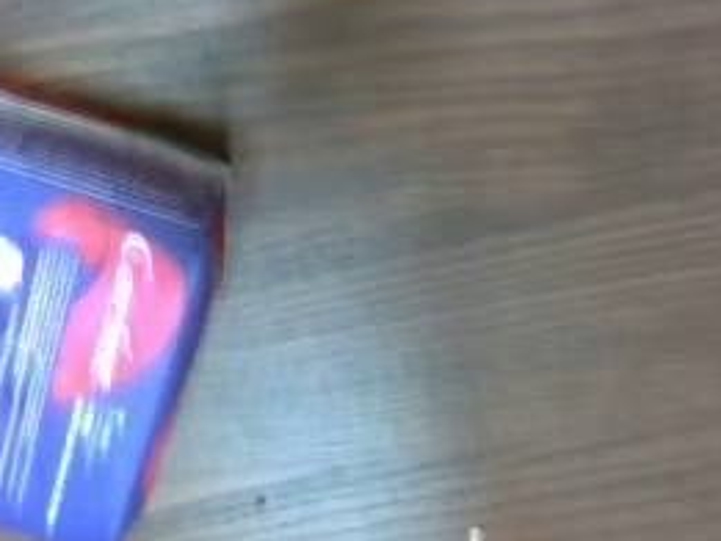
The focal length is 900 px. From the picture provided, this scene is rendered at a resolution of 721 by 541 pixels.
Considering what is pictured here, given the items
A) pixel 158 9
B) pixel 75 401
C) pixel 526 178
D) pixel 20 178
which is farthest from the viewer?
pixel 526 178

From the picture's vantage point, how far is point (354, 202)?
279mm

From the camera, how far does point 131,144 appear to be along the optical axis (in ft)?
0.80

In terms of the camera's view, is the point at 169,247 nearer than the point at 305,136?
Yes

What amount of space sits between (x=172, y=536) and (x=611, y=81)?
0.709 feet

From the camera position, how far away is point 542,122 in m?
0.27

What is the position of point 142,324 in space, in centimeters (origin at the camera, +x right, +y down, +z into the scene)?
(-5.6, 1.4, 22.3)

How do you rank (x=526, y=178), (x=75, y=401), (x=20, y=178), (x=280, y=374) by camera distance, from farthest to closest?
(x=280, y=374) → (x=526, y=178) → (x=75, y=401) → (x=20, y=178)

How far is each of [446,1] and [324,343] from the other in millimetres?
112

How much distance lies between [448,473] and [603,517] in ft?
0.19

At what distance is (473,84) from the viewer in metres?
0.27

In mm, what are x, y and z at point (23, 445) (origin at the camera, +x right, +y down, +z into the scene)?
(-92, 48, 233)

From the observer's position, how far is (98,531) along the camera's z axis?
247 millimetres

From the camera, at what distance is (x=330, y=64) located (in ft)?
0.85

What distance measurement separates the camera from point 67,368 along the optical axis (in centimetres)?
22.4

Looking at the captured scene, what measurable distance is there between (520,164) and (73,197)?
13.3 centimetres

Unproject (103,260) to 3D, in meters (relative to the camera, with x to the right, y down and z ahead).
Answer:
(-0.064, -0.002, 0.215)

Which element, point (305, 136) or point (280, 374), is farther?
point (280, 374)

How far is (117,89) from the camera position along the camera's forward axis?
25.9 cm

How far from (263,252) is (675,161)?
0.401 ft

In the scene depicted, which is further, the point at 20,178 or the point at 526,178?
the point at 526,178

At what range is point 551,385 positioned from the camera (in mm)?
309

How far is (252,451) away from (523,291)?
107mm
